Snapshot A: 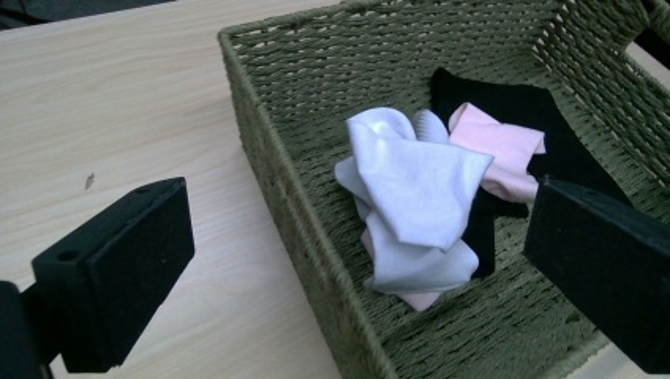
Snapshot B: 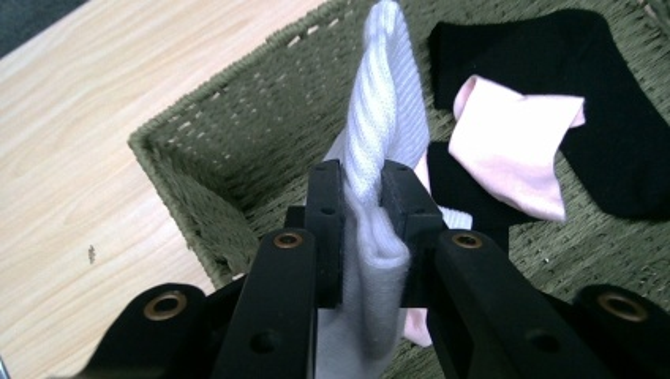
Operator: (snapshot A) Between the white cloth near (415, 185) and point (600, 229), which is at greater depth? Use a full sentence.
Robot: Of the white cloth near (415, 185) and point (600, 229), the more remote from the camera is the white cloth near (415, 185).
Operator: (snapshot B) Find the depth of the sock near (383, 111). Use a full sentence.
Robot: From where the picture was taken, the sock near (383, 111) is about 10.9 cm away.
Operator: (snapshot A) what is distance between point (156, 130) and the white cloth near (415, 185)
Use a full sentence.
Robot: Between point (156, 130) and the white cloth near (415, 185), the distance is 25.0 cm.
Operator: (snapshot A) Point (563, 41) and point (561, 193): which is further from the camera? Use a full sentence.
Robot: Of point (563, 41) and point (561, 193), the one with the larger depth is point (563, 41).
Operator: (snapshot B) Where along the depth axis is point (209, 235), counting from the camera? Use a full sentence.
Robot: From the look of it, point (209, 235) is 19.2 cm from the camera.
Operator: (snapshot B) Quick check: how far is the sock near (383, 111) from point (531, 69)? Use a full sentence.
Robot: The straight-line distance between the sock near (383, 111) and point (531, 69) is 23.2 cm.
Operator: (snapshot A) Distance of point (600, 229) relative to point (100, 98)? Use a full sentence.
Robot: A straight line from point (100, 98) to point (600, 229) would be 40.1 cm long.
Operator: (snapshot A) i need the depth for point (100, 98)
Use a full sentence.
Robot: Point (100, 98) lies at roughly 33.4 cm from the camera.
